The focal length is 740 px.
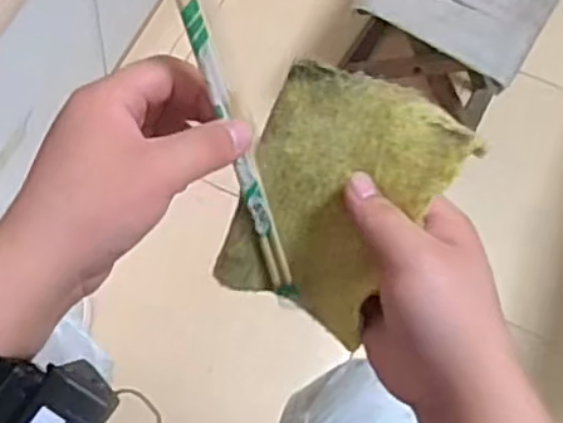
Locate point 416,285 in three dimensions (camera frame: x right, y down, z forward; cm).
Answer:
(6.2, 3.4, 35.3)

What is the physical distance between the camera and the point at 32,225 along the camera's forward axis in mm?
307

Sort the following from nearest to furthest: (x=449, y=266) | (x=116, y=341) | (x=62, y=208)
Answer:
(x=62, y=208) → (x=449, y=266) → (x=116, y=341)

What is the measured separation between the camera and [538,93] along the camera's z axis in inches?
56.49

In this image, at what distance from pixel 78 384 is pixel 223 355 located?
35.17 inches

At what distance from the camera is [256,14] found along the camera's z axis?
62.29 inches

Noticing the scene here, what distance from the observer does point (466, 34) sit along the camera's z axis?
119.7cm

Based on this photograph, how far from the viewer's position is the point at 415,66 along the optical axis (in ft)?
4.47

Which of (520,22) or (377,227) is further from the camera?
(520,22)

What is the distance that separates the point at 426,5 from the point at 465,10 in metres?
0.07

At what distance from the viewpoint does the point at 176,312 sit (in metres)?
1.20

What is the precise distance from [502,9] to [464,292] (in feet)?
3.31

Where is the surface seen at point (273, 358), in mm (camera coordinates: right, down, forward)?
(-15, 235, 1190)

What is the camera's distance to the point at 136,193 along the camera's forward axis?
0.32 meters

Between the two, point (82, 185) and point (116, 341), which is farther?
point (116, 341)

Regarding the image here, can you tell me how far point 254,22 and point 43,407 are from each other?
135.7 cm

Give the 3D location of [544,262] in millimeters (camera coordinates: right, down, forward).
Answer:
(475, 94, 1407)

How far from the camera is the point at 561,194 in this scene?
1.42 metres

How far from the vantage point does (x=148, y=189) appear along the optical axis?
324 millimetres

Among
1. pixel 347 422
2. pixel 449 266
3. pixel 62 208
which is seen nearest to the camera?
pixel 62 208

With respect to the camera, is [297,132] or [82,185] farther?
[297,132]

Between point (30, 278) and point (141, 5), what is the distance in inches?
46.95

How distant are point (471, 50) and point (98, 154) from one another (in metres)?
0.96
